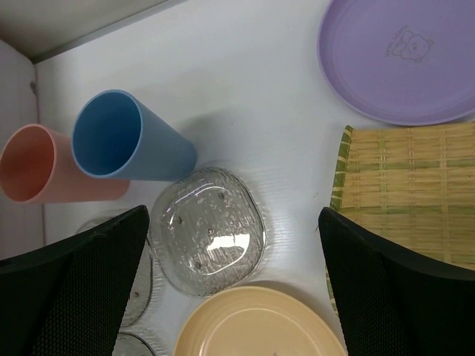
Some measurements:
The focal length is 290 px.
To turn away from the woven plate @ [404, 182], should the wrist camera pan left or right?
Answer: left
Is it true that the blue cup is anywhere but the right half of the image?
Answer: yes
